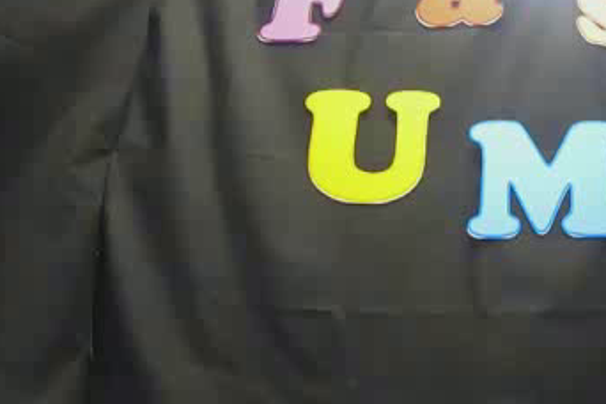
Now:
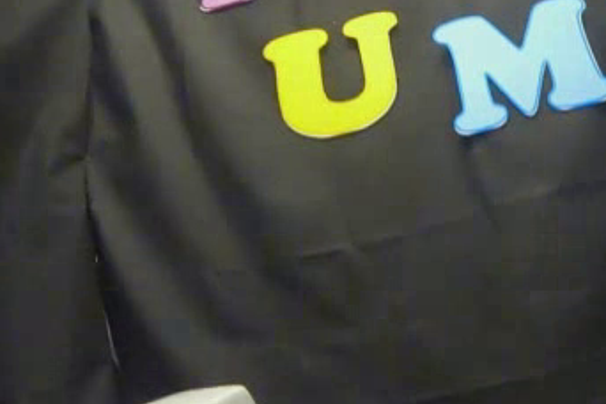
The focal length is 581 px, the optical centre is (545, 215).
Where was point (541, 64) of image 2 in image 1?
[564, 186]
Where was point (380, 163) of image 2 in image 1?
[388, 241]
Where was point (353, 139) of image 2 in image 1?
[369, 210]
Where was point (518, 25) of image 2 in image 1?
[553, 140]
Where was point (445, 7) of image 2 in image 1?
[489, 102]
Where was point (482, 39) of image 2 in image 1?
[515, 146]
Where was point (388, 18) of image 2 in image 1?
[433, 100]
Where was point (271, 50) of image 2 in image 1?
[315, 100]
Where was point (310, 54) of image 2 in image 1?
[350, 115]
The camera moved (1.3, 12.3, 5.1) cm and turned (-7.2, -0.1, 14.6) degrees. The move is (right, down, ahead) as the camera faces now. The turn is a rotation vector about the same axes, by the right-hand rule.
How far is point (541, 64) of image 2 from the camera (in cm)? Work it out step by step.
Same point in image 1: (564, 186)
Lens distortion: too large to triangulate
Depth ≈ 118.4 cm
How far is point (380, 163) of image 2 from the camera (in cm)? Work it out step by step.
Same point in image 1: (388, 241)
Lens distortion: too large to triangulate
Depth ≈ 112.3 cm
